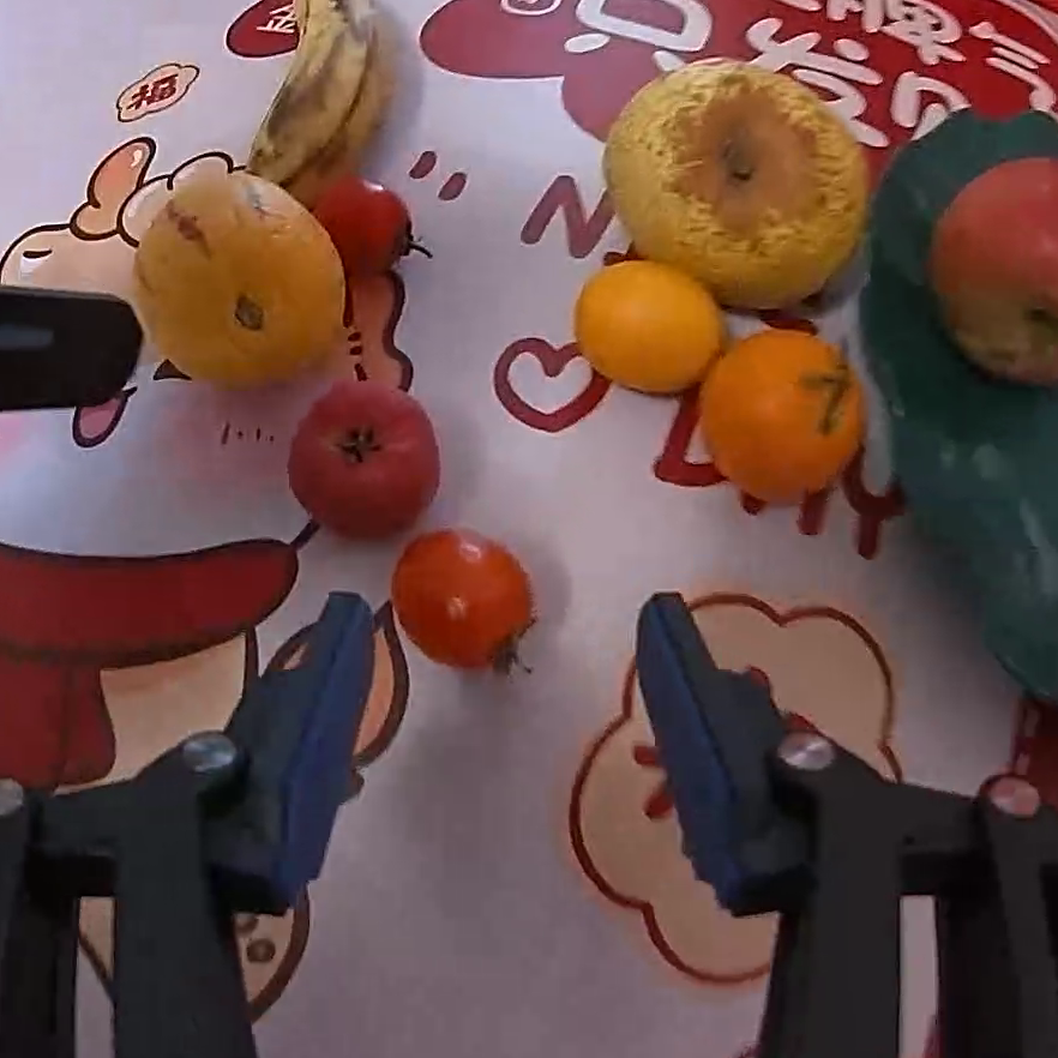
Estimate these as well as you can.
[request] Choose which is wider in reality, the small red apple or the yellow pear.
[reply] yellow pear
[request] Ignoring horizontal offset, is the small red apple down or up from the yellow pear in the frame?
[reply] down
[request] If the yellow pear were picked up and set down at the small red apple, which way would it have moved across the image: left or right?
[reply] left
